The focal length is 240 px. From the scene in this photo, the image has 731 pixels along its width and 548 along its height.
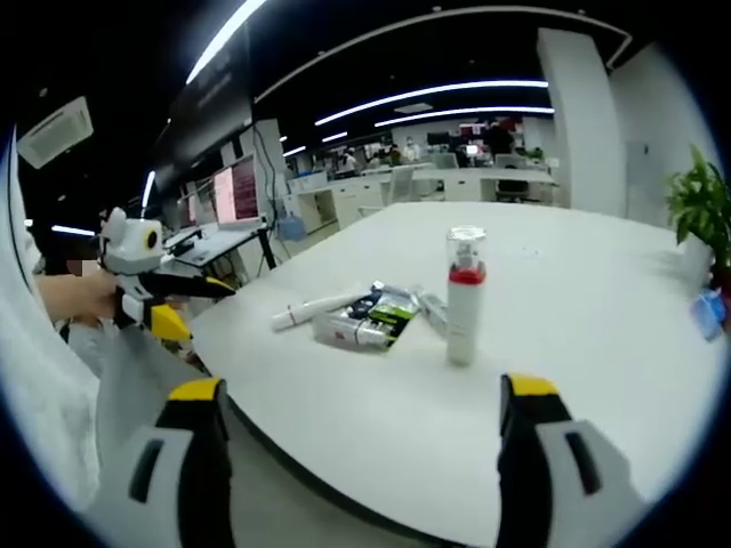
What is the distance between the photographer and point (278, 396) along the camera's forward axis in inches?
10.85

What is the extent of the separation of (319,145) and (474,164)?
12.521 ft

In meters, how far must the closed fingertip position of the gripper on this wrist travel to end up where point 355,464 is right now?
0.144

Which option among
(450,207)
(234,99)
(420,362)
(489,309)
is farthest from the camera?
(450,207)

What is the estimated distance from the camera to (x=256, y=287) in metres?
0.613

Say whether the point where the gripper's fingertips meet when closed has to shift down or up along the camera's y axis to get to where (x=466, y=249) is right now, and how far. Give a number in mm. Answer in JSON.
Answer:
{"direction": "up", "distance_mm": 78}

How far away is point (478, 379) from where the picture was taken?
0.243 m

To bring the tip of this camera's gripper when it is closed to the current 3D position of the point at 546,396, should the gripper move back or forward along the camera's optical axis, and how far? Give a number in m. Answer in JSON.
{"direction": "back", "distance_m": 0.068}

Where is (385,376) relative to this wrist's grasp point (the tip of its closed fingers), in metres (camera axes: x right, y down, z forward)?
(0.017, 0.076, 0.156)

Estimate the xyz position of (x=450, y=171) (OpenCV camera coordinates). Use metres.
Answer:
(1.073, -1.244, 2.622)

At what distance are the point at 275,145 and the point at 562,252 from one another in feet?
17.848

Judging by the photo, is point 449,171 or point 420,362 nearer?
point 420,362

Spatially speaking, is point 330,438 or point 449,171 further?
point 449,171

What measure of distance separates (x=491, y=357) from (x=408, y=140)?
628.3cm

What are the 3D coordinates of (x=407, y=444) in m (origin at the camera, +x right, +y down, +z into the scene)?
(0.044, 0.172, 0.191)

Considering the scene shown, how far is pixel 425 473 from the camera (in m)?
0.157

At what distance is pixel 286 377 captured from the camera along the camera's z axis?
307 mm

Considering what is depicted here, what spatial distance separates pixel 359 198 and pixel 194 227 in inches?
80.82

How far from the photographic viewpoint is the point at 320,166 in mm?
5432

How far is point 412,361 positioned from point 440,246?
1.330ft

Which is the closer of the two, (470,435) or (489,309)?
(470,435)

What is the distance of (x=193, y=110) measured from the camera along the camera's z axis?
53.8 centimetres

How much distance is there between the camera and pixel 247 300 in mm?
549

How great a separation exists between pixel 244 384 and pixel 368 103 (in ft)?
18.698

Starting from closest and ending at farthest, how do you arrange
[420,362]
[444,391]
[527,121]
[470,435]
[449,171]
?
[470,435], [444,391], [420,362], [449,171], [527,121]

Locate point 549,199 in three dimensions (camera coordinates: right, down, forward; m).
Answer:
(2.980, -1.177, 2.826)

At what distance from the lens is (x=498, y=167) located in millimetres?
2921
